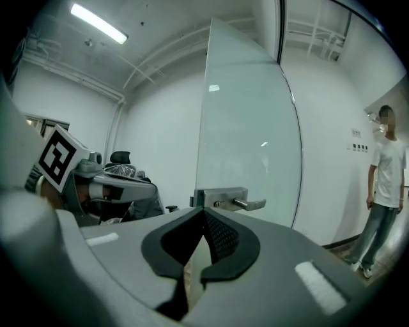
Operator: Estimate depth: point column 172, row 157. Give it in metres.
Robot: 1.26
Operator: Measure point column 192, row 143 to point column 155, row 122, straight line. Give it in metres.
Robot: 0.85
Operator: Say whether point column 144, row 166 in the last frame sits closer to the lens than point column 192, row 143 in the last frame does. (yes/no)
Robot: no
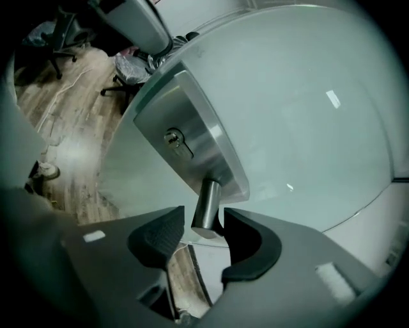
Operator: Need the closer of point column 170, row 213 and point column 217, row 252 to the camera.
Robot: point column 170, row 213
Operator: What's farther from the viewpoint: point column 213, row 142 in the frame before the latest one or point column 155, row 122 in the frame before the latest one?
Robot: point column 155, row 122 in the frame before the latest one
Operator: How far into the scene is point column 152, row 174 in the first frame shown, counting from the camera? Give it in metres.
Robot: 1.35
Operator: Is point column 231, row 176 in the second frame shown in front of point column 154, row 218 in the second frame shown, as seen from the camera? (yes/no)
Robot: no
